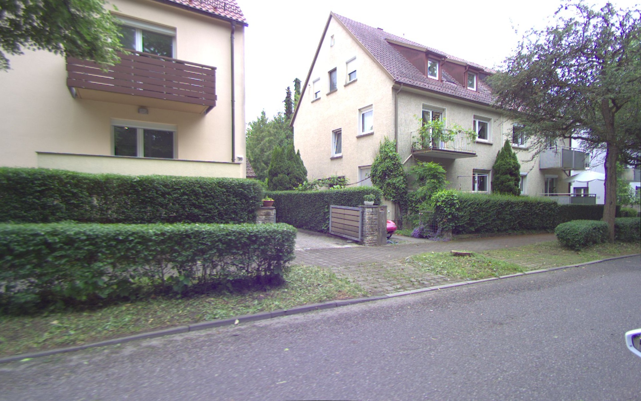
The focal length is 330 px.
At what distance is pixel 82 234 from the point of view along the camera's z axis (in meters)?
3.83

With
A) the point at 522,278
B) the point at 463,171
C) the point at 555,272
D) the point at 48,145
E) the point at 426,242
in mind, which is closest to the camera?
the point at 522,278

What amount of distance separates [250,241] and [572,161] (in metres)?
25.0

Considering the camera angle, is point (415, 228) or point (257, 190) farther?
point (415, 228)

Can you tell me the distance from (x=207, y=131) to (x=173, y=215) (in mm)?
4052

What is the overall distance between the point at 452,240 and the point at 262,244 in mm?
8884

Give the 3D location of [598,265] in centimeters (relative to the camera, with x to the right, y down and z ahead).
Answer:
(692, 151, 826)

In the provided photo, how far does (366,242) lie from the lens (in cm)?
1060

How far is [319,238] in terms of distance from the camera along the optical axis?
1132 cm

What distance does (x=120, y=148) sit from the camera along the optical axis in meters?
12.8

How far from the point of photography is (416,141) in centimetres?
1577

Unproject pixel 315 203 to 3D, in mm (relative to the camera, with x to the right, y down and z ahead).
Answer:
(-294, 19, 13418)

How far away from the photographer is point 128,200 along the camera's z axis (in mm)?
7003

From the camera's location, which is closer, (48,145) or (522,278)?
(522,278)

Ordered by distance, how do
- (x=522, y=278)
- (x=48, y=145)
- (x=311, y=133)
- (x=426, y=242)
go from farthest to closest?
(x=311, y=133)
(x=426, y=242)
(x=48, y=145)
(x=522, y=278)

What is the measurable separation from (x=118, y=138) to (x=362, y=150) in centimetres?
1078

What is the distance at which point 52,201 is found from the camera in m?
6.34

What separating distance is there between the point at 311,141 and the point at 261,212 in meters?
13.2

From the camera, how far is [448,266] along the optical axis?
7167mm

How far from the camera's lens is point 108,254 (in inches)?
159

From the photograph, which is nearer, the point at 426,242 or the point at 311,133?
the point at 426,242

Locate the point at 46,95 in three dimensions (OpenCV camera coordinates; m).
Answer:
(-7.22, -2.69, 8.57)

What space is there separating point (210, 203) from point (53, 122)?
193 inches
